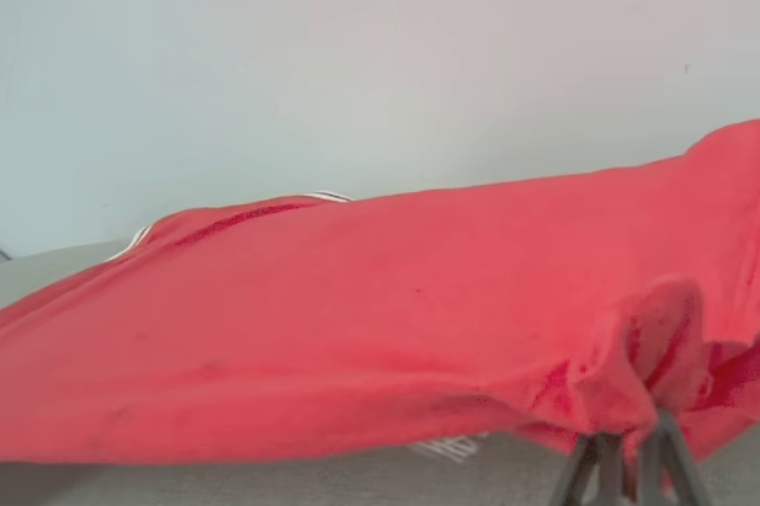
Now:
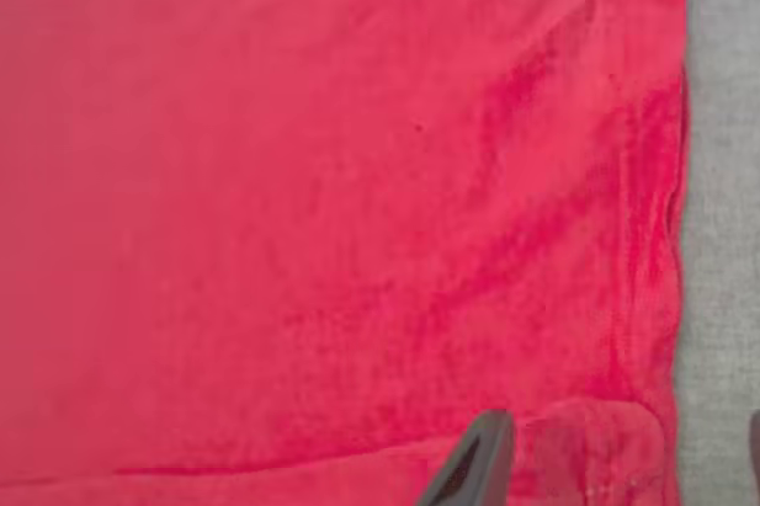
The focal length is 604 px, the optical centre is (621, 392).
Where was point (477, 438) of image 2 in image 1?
moved
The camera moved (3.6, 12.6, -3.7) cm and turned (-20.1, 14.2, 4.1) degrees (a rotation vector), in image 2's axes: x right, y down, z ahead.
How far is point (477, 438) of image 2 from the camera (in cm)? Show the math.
Same point in image 1: it moved, so can't triangulate
Estimated depth ≈ 9.8 cm
